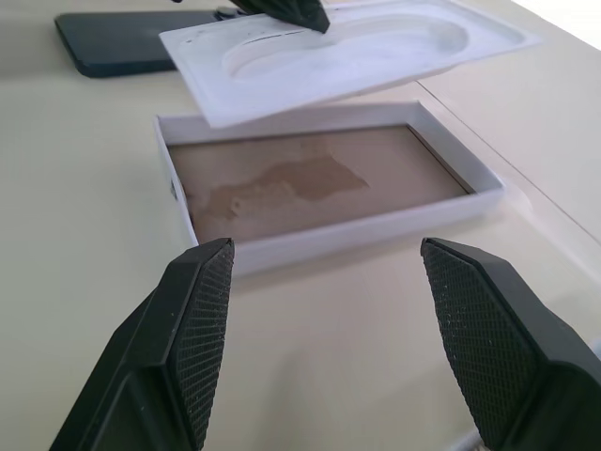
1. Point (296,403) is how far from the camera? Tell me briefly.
Point (296,403) sits 12.5 cm from the camera.
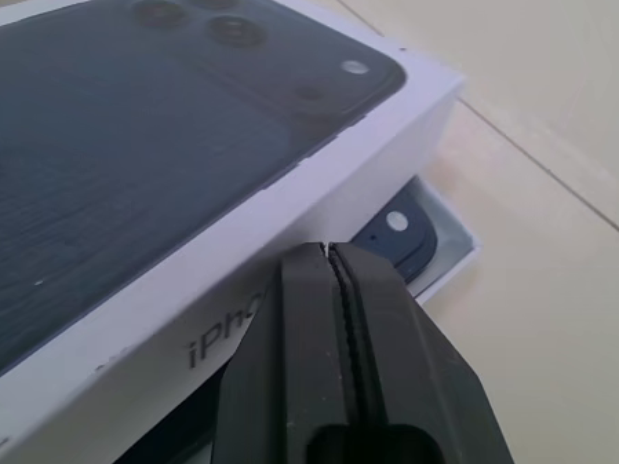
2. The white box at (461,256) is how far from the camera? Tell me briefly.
The white box at (461,256) sits 16.3 cm from the camera.
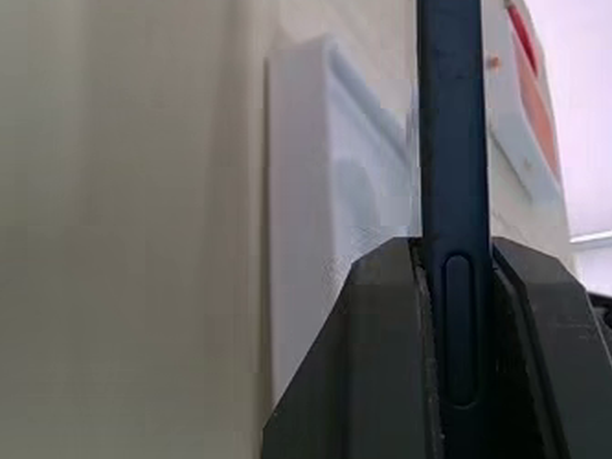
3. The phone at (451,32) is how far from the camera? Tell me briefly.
The phone at (451,32) sits 9.0 cm from the camera.
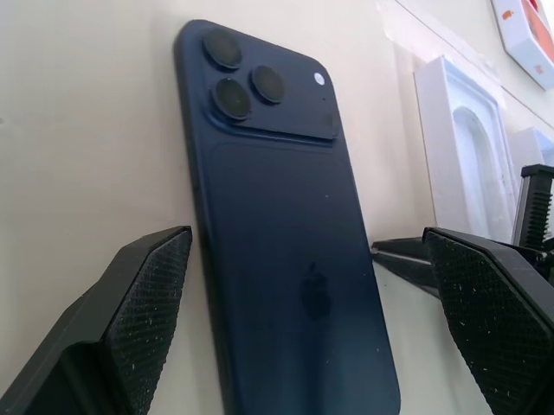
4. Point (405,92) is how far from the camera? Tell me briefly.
Point (405,92) sits 22.6 cm from the camera.
